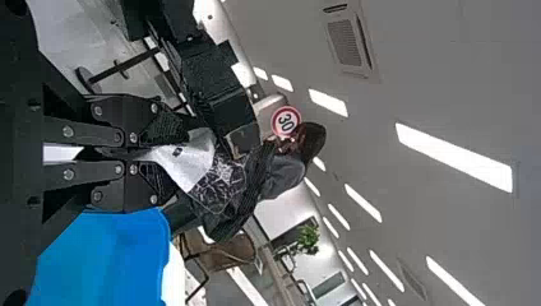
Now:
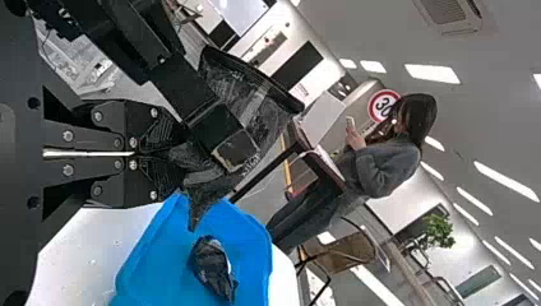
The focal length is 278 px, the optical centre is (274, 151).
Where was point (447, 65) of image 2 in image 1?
[341, 99]
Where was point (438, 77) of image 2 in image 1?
[332, 107]
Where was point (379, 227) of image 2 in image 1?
[259, 233]
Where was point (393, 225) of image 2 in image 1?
[272, 231]
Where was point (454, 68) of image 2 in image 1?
[346, 103]
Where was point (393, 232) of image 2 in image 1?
[270, 238]
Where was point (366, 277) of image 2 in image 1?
[240, 278]
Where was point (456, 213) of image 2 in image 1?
[323, 226]
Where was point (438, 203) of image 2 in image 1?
[311, 215]
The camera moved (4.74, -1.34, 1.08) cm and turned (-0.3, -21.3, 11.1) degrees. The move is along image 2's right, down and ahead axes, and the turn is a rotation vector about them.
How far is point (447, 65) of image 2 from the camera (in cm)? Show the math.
Same point in image 1: (341, 99)
Lens distortion: small
Without the rotation = (341, 99) rotated by (0.3, 21.3, -11.1) degrees = (452, 63)
Disparity in x = 452 − 447 = 5 px, too small to triangulate
Depth by eye ≈ 349.0 cm
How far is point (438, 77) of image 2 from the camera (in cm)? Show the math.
Same point in image 1: (332, 107)
Lens distortion: small
Without the rotation = (332, 107) rotated by (0.3, 21.3, -11.1) degrees = (442, 75)
Disparity in x = 442 − 438 = 4 px, too small to triangulate
Depth by eye ≈ 379.7 cm
